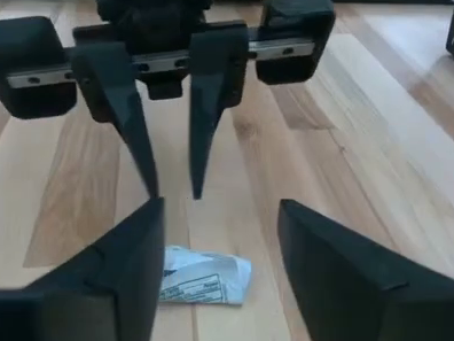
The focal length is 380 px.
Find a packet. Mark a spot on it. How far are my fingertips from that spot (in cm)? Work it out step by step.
Where the fingertips would meet: at (223, 212), depth ≈ 10.9 cm
Packet: at (201, 278), depth ≈ 19.2 cm
Forward = object depth − fingertip depth = 19.2 − 10.9 = 8.3 cm
Right of the fingertips ≈ -0.3 cm
Down from the fingertips ≈ 4.8 cm
Total distance = √(forward² + right² + down²) = √(8.3² + (-0.3)² + 4.8²) = 9.6 cm
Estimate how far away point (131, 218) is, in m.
0.091
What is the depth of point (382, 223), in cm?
22.5
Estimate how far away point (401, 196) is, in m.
0.242
